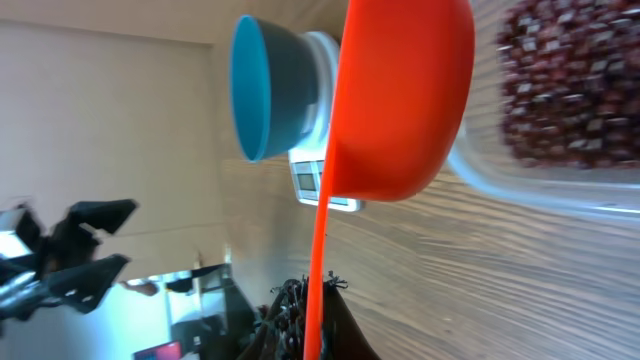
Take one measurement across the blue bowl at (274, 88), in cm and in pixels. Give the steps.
Actual span ~ 13.4 cm
Edges: (273, 24), (273, 155)
Span in the image = 155 - 24 = 131 px
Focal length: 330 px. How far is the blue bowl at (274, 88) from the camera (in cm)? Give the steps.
Distance = focal length * actual span / span in the image = 330 * 13.4 / 131 = 33.8 cm
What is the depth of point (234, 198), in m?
0.983
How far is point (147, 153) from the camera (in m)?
1.021
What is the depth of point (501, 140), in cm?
16.8
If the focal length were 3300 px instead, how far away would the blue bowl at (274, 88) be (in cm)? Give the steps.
Distance = focal length * actual span / span in the image = 3300 * 13.4 / 131 = 337.6 cm
